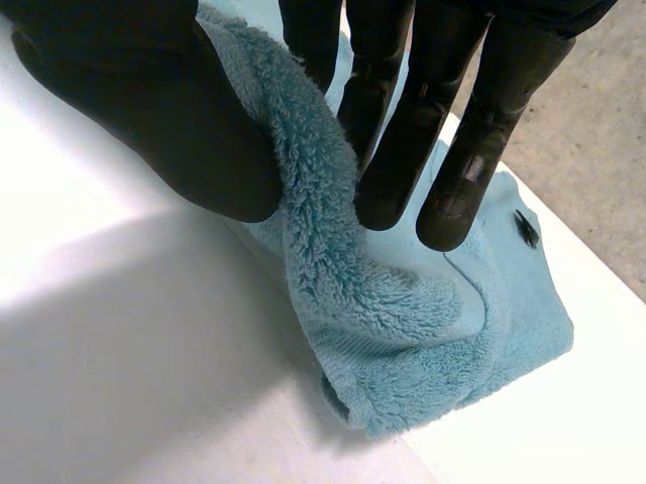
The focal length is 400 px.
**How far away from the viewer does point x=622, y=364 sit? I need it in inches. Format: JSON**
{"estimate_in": 16.5}

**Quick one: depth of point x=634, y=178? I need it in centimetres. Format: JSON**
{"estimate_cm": 52.9}

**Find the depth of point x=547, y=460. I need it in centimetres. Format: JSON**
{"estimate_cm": 27.3}

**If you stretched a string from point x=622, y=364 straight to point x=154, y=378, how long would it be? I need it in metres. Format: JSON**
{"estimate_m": 0.469}

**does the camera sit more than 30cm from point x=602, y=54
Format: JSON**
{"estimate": true}

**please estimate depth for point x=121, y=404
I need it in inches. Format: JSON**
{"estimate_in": 6.7}

